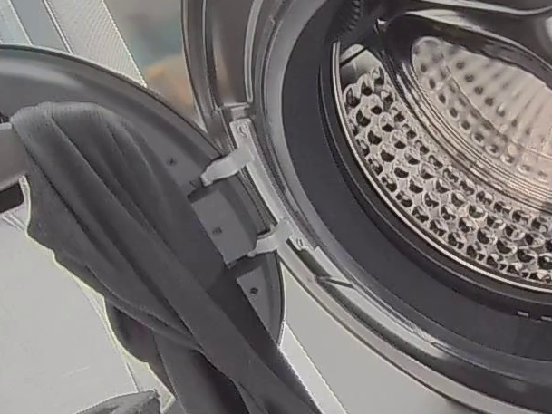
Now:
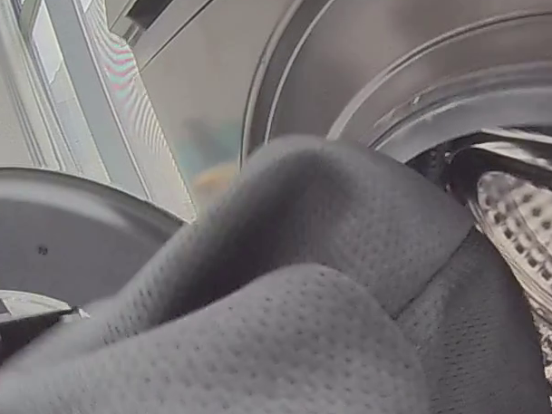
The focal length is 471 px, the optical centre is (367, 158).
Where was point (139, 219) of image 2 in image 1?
[93, 82]
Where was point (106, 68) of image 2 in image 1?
out of view
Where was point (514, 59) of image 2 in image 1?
out of view
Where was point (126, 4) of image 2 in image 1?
out of view
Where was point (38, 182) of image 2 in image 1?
out of view
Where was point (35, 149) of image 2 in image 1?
out of view
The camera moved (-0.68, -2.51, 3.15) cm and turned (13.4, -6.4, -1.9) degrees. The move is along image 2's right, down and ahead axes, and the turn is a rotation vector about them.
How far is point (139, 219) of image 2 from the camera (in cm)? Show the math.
Match in image 1: (93, 82)
Lens distortion: too large to triangulate
Depth by eye ≈ 29.5 cm
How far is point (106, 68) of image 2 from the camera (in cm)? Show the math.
Match in image 1: out of view, so can't triangulate
Depth by eye ≈ 226.5 cm
